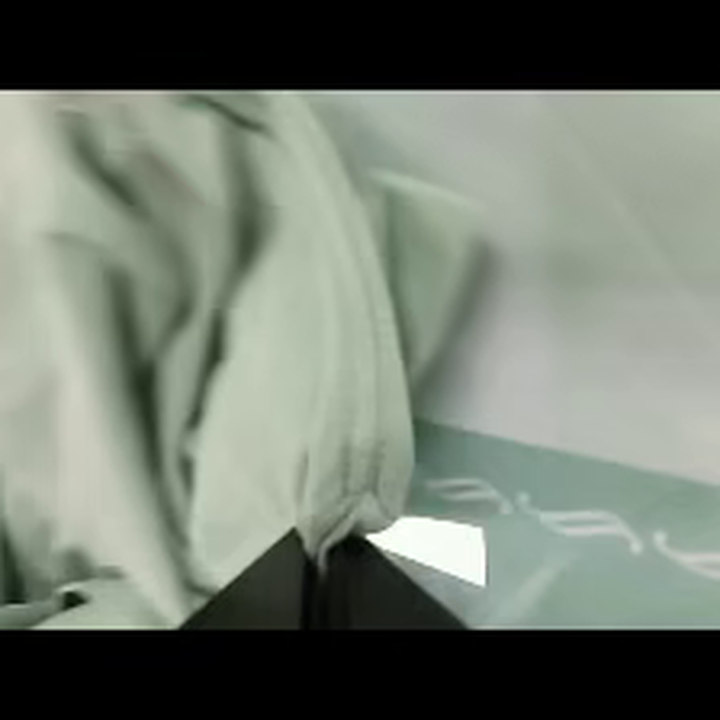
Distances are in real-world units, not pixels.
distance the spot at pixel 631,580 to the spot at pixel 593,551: 0.011 metres.
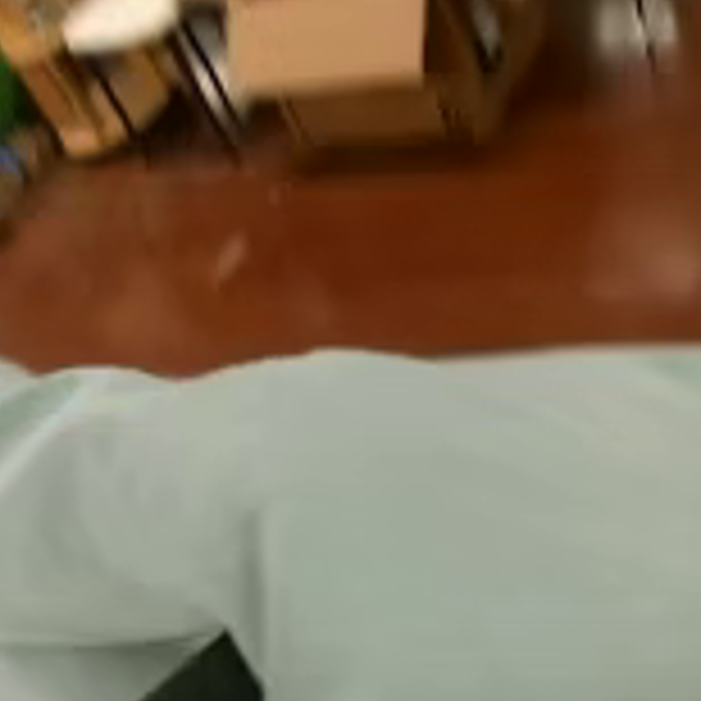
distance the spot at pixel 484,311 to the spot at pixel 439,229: 0.193 metres.
